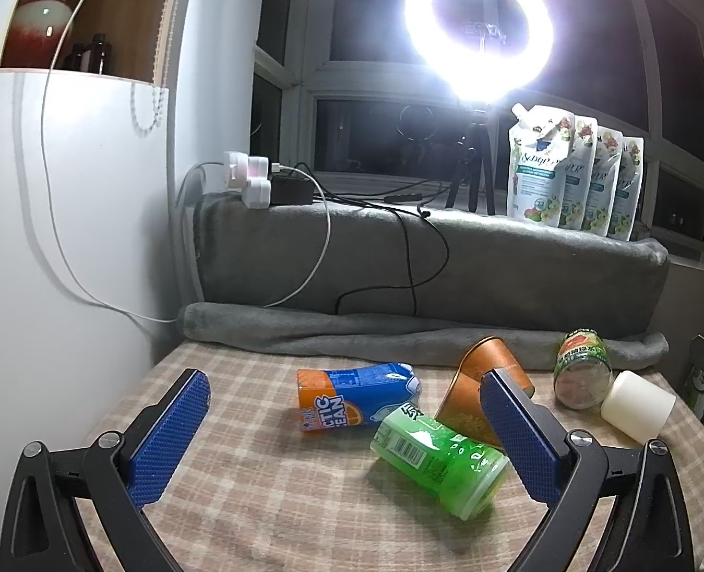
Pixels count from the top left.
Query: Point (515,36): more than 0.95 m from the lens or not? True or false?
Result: False
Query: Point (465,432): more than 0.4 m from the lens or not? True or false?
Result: False
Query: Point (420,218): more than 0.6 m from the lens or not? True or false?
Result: False
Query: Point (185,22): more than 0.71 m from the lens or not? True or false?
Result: False
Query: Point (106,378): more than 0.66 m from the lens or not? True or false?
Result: False
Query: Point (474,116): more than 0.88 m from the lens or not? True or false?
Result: False
